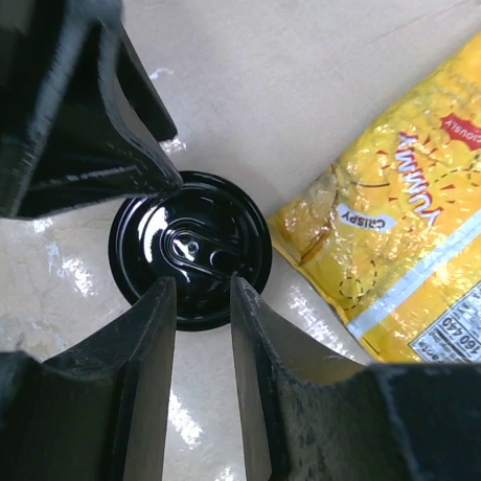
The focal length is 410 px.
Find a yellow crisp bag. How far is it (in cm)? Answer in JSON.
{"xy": [410, 235], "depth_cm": 22.1}
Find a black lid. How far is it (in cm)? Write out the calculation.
Position in the image: (199, 235)
Edge pixels: (121, 289), (263, 218)
Size in pixels = √((263 − 121)² + (289 − 218)²) = 159 px
Actual size ≈ 9.2 cm
Distance = focal length × actual size / size in pixels = 410 × 9.2 / 159 = 23.7 cm
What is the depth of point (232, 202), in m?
0.232
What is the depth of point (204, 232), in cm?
23.6
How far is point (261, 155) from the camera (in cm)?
26.0
